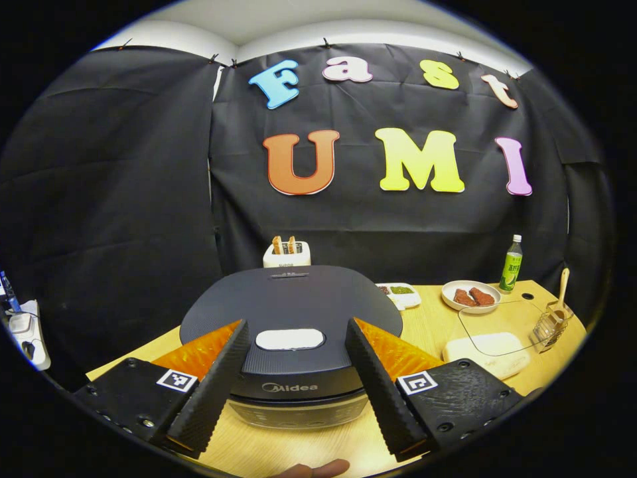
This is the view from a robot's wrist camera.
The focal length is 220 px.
**Depth estimate for the surface at (x=293, y=255), please. [cm] A rough figure will do.**
53cm

**Depth reading at the surface at (x=207, y=315) (cm)? A rough figure will do.**
17cm

**What is the distance between the camera and the surface at (x=467, y=221) (cm)? A rough figure will do.**
69cm

**what depth is the surface at (x=359, y=322) at
[cm] A rough figure will do.**
14cm

